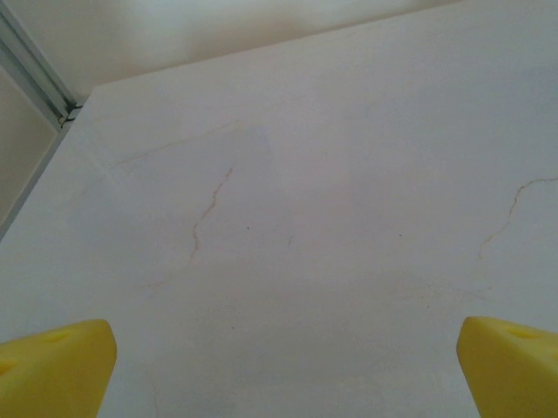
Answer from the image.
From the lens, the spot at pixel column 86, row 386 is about 8.6 centimeters away.
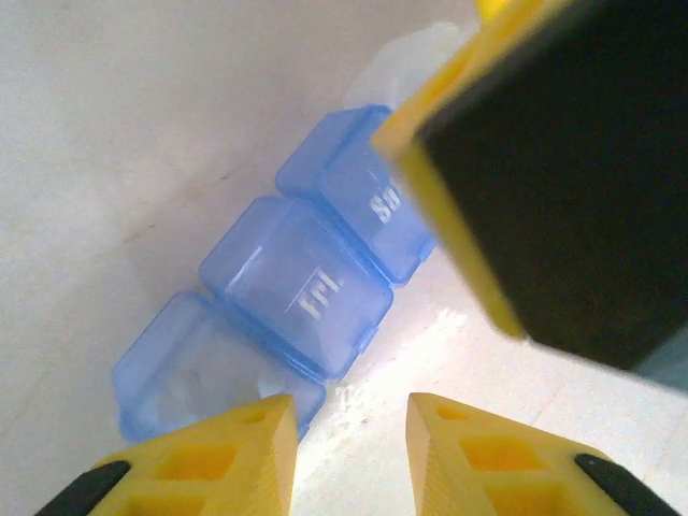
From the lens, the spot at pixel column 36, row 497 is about 9.2 centimeters away.
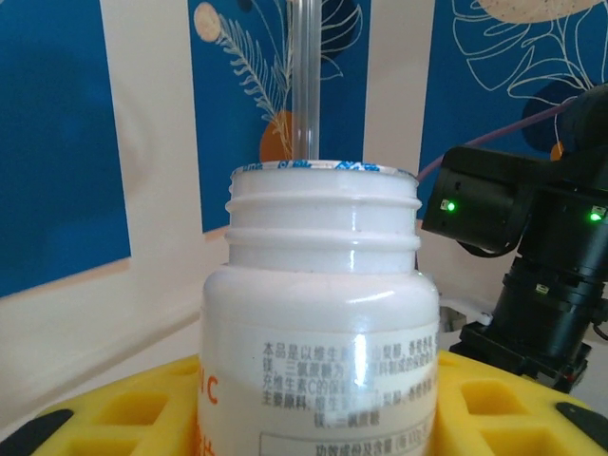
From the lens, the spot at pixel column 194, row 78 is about 53.2 centimeters away.
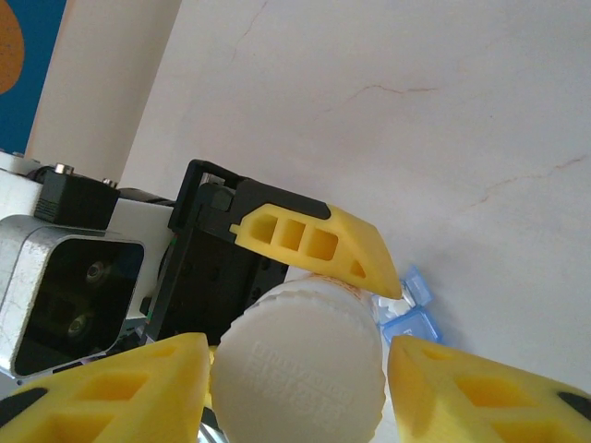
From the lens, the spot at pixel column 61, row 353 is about 10.9 centimeters away.
